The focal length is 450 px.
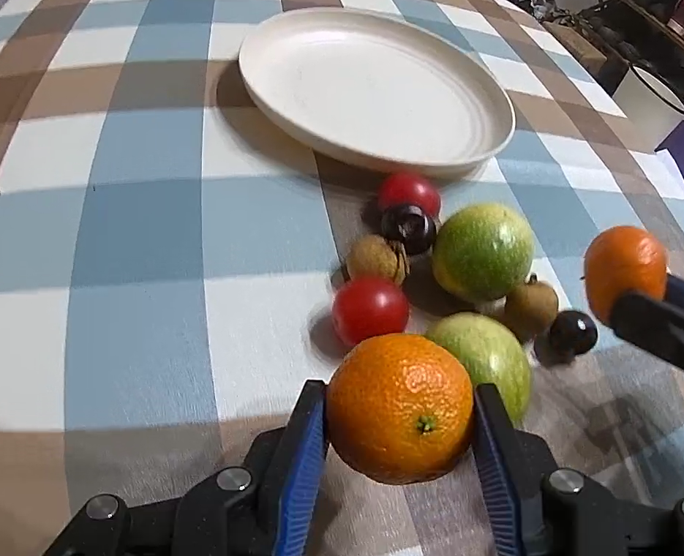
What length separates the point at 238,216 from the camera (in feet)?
0.843

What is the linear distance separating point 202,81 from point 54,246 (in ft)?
0.593

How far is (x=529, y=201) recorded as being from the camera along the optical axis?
32.8 centimetres

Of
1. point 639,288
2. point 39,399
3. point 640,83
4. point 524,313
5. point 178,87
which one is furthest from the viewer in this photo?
point 640,83

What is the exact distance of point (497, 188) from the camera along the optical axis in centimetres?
32.6

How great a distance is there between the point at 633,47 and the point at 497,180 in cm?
183.5

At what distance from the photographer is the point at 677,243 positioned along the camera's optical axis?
14.10 inches

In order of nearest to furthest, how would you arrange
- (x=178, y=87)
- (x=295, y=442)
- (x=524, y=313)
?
(x=295, y=442)
(x=524, y=313)
(x=178, y=87)

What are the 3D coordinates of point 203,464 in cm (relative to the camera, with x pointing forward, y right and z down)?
(17.8, -6.2, 8.0)

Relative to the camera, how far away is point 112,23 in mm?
357

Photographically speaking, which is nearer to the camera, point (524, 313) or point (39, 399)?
point (39, 399)

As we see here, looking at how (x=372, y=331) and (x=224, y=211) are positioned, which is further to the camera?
(x=224, y=211)

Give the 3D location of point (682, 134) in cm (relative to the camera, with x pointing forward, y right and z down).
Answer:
(124.0, 122.6, -53.5)

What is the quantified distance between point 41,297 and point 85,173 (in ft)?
0.298

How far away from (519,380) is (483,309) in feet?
0.318

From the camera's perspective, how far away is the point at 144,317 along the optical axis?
8.27 inches

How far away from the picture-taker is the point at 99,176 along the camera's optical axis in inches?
9.89

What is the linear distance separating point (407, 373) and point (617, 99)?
1.697 m

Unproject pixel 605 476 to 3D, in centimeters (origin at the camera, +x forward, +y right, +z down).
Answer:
(20.9, 14.9, 11.7)

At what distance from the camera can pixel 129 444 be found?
17.5 centimetres

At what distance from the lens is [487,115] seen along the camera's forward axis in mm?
354

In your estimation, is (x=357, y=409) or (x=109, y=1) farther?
(x=109, y=1)

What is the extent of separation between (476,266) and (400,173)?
80 mm
